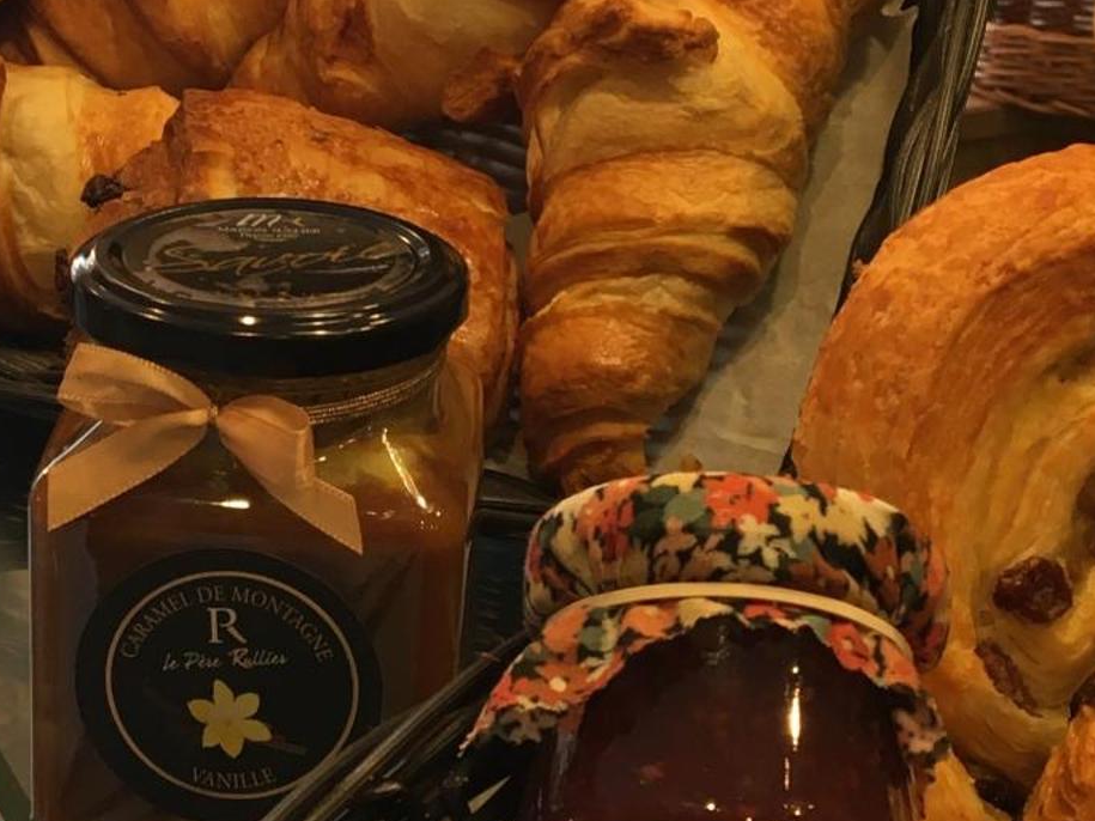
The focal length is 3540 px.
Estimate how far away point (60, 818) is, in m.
0.608
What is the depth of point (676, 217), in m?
0.745
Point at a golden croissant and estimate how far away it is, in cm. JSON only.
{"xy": [687, 145], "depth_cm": 76.2}
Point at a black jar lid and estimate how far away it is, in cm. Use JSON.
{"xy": [268, 289], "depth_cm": 59.2}
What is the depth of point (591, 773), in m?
0.519
